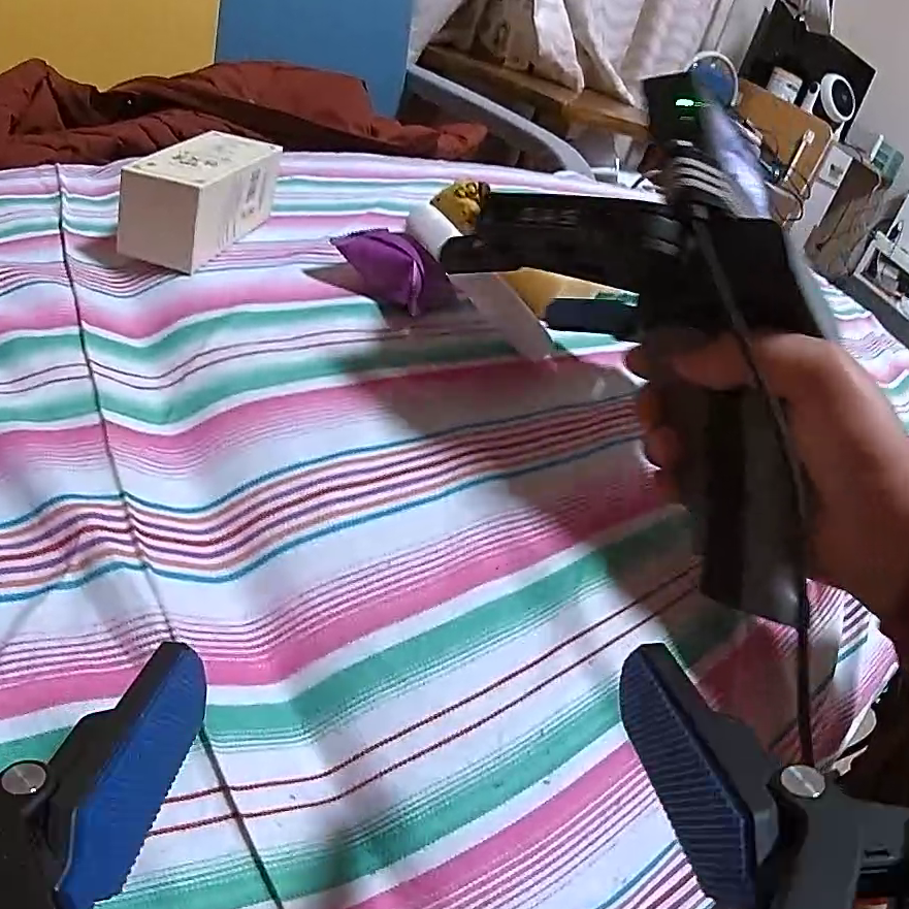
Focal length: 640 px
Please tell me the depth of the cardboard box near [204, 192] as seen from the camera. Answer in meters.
Approx. 0.277 meters
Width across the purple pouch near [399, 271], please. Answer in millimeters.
Approx. 37 millimeters
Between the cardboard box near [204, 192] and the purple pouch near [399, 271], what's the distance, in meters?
Approx. 0.108 meters
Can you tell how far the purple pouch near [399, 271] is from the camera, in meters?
Approx. 0.316 meters
